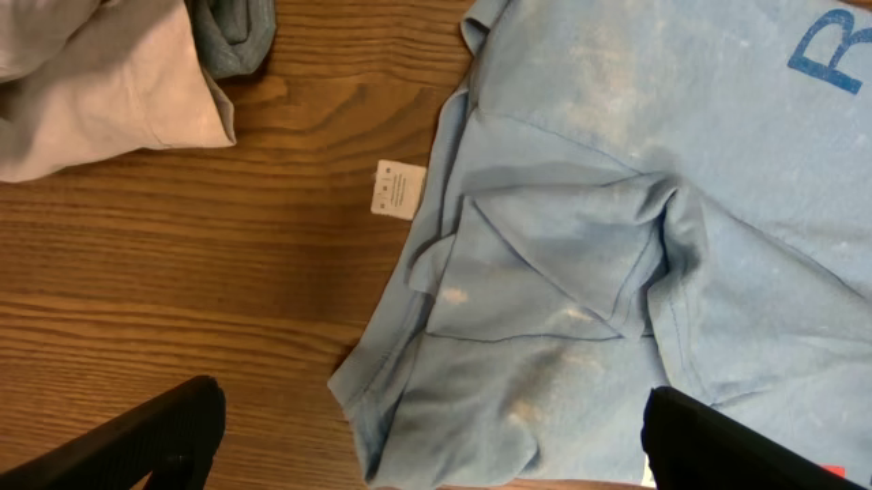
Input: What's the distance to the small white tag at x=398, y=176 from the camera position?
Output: 21.7cm
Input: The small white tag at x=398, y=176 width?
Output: 2.3cm
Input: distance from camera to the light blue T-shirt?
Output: 19.6cm
